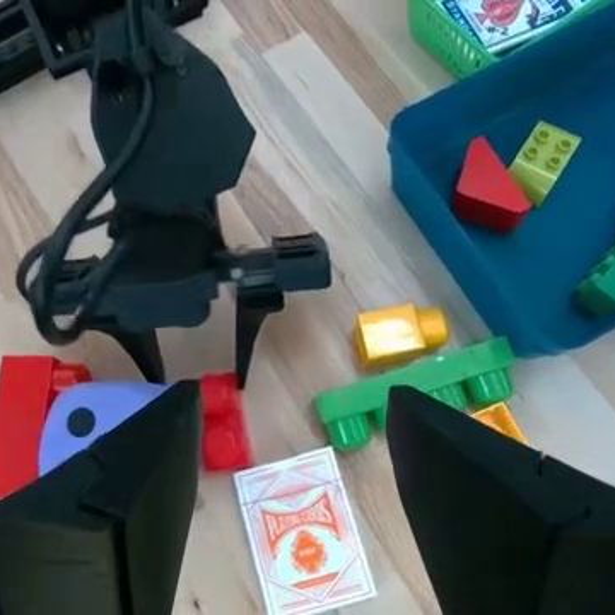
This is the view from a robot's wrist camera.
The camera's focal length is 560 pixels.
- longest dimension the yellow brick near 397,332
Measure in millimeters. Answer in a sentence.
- The physical length of the yellow brick near 397,332 comes to roughly 63 millimeters.
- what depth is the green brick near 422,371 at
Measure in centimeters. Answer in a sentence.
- Seen from the camera, the green brick near 422,371 lies at a depth of 35.1 centimeters.
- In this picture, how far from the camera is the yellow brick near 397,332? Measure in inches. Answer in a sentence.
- The distance between the lens and the yellow brick near 397,332 is 14.1 inches.
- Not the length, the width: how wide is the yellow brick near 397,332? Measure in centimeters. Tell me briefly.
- For the yellow brick near 397,332, the width is 3.6 centimeters.
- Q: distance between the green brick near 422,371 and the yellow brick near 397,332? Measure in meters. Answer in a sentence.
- The estimated distance from the yellow brick near 397,332 to the green brick near 422,371 is 0.029 meters.
